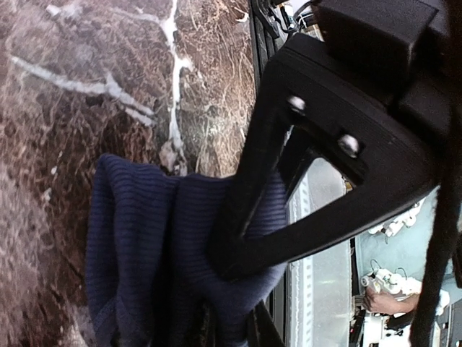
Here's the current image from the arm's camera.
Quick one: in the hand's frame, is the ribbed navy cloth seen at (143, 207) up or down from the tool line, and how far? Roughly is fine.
5 cm up
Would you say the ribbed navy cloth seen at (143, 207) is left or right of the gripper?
left
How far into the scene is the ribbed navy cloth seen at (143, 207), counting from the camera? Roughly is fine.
~8 cm
